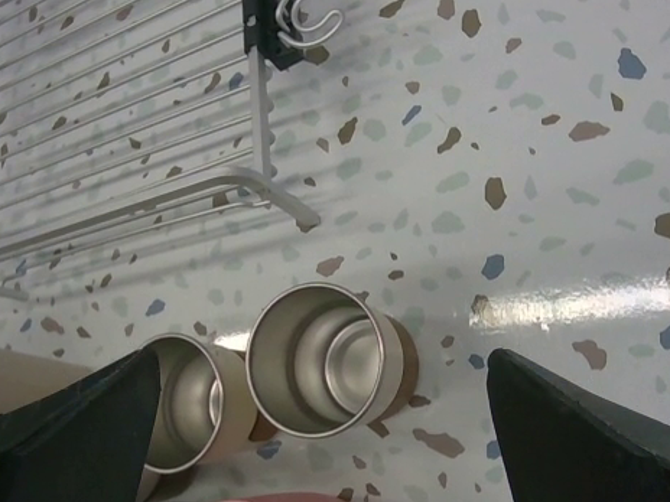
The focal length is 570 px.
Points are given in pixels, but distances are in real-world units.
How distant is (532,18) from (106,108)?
14.21 inches

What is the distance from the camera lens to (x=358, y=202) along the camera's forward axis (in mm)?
385

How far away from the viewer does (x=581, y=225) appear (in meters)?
0.323

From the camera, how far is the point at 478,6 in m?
0.383

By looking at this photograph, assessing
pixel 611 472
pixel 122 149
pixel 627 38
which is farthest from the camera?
pixel 122 149

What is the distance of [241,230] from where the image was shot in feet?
1.379

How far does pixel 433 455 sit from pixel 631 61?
0.254 meters

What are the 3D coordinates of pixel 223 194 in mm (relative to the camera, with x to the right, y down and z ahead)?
(-85, -43, 436)

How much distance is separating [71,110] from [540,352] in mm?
462

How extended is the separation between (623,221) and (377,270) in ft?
0.473

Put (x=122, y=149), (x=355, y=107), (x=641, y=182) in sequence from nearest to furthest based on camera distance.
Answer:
(x=641, y=182) < (x=355, y=107) < (x=122, y=149)

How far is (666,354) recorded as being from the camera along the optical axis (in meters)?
0.289

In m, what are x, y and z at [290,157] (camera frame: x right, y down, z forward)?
(-0.032, -0.067, 0.417)

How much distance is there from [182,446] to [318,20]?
0.318m

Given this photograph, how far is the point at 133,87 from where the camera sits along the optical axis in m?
0.506

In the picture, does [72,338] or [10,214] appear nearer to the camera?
[72,338]

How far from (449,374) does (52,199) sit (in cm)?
39.3

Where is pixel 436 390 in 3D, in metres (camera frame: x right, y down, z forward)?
(0.060, 0.083, 0.333)

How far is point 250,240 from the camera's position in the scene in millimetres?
414

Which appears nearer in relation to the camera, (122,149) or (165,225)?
(165,225)

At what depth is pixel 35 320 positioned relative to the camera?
491 mm

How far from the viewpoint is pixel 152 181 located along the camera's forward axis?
0.469 meters

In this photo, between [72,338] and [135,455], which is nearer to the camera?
[135,455]
